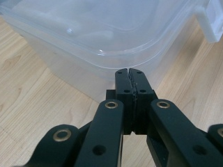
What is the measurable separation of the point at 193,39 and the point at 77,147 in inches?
10.36

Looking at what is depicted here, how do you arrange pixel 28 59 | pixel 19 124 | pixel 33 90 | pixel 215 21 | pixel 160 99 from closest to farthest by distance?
1. pixel 160 99
2. pixel 215 21
3. pixel 19 124
4. pixel 33 90
5. pixel 28 59

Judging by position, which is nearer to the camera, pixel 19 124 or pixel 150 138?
pixel 150 138

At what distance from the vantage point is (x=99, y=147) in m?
0.054

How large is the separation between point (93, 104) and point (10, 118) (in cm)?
11.7

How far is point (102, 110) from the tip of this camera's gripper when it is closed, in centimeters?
4.4

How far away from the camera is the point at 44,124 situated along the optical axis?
202 mm

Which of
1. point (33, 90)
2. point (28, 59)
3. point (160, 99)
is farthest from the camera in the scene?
point (28, 59)

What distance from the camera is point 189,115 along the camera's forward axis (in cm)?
18.2

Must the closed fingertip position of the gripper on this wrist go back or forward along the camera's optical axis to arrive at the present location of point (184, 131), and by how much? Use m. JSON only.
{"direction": "back", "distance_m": 0.053}

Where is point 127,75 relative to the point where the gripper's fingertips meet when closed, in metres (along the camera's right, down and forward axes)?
(-0.002, -0.008, 0.002)

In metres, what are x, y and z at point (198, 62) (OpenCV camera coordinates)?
(0.131, -0.032, 0.223)

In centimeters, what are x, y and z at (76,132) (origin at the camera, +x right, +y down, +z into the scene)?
(-1.4, 2.0, 6.2)

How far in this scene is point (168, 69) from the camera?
223 mm

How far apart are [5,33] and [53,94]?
214 mm

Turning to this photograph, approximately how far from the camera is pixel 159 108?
7.4 centimetres

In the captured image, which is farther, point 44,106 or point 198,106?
point 44,106

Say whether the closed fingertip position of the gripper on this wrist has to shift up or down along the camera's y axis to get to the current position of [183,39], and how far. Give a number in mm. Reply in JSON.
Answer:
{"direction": "up", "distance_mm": 78}

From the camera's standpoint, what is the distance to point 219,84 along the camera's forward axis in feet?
0.652

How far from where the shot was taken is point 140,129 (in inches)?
3.54

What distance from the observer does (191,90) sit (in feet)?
0.655

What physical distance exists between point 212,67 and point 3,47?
14.78 inches

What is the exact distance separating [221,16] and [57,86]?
246 mm

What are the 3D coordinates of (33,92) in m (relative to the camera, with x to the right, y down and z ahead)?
(-0.119, 0.014, 0.233)

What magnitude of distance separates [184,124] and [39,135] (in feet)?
0.614

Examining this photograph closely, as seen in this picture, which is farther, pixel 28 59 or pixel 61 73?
pixel 28 59

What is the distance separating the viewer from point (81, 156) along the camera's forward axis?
0.162 ft
